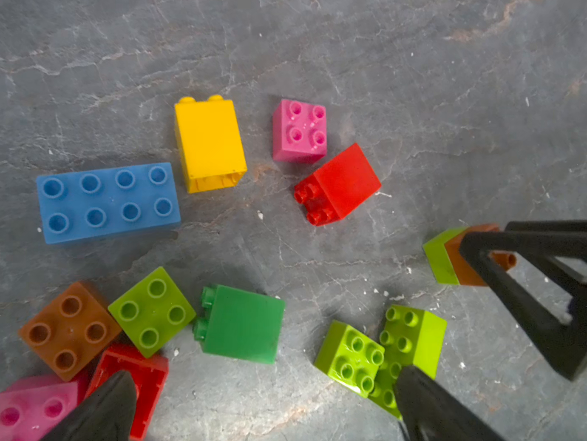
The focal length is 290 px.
Point (571, 74) lies at roughly 0.354 m from the camera.
The depth of point (10, 81) is 0.141 m.
The picture puts point (134, 379) at a depth of 0.131 m.
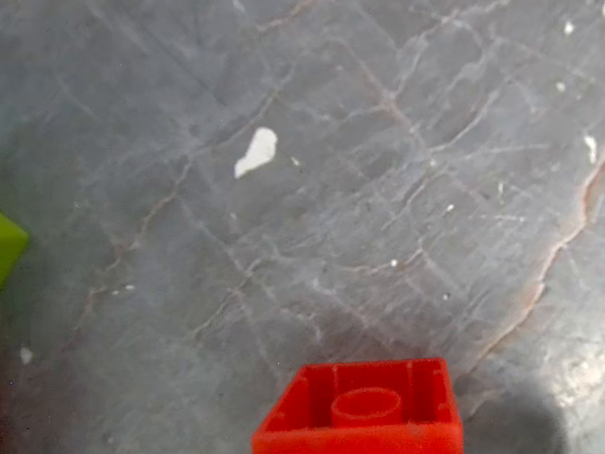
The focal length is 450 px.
Point (53, 143) lies at roughly 0.111 m from the camera.
The depth of point (237, 376) is 0.104 m.
The picture puts point (560, 227) at a depth of 0.086 m.
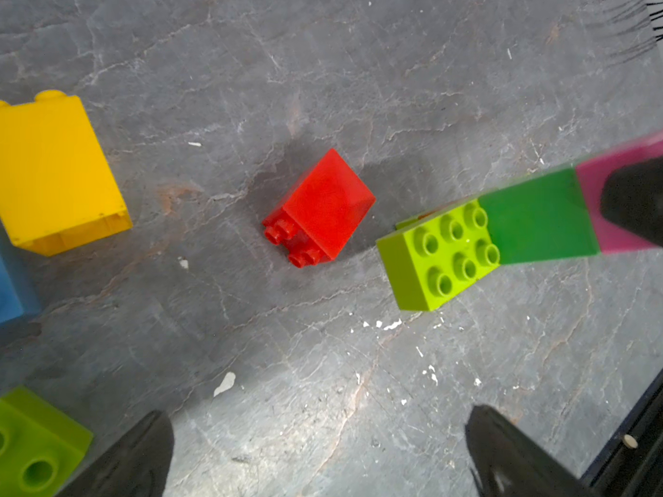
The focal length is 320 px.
Point (127, 329) lies at roughly 0.128 m from the camera.
The depth of point (344, 33) is 0.199 m.
The picture puts point (408, 301) at a depth of 0.136 m.
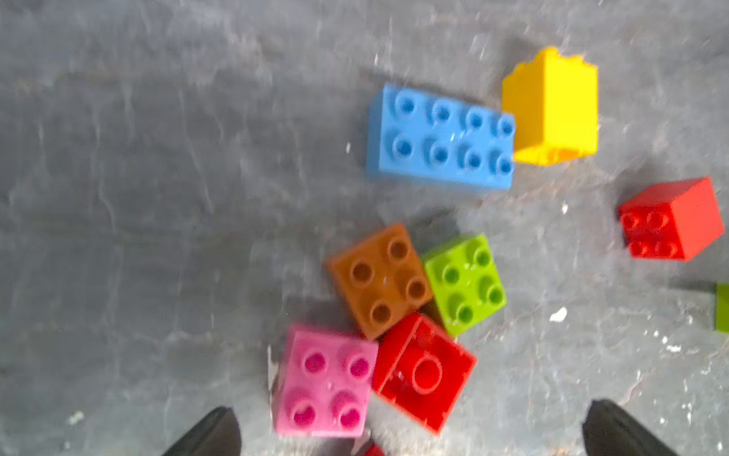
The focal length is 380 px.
Point (344, 303) lies at roughly 0.154 m from the camera.
The depth of point (293, 446) is 0.154 m.
The picture puts point (636, 134) at a depth of 0.215 m.
